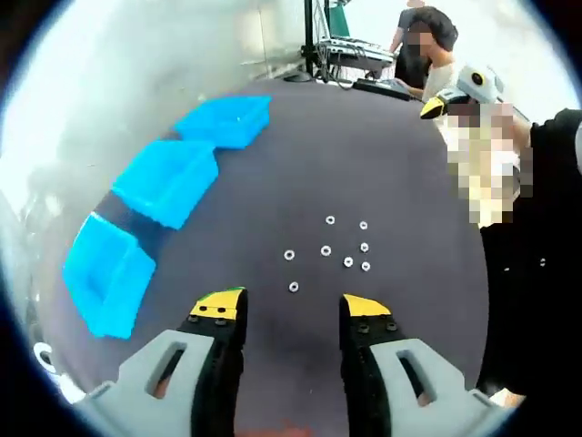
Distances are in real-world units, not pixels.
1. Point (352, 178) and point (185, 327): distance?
approx 242 mm
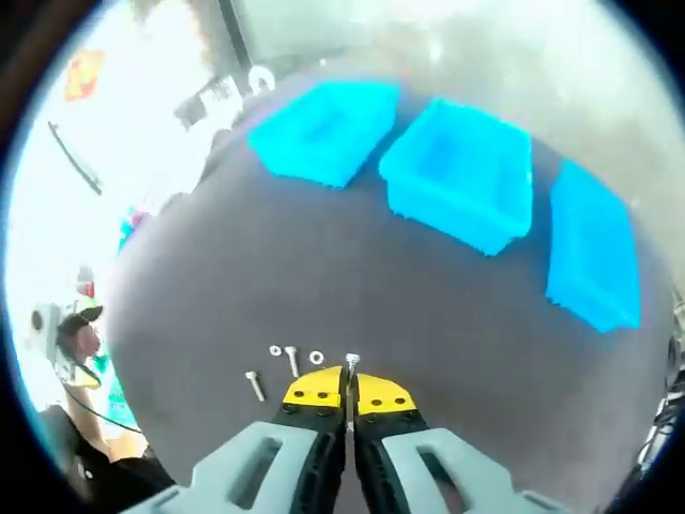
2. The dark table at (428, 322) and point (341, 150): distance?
approx 162 mm
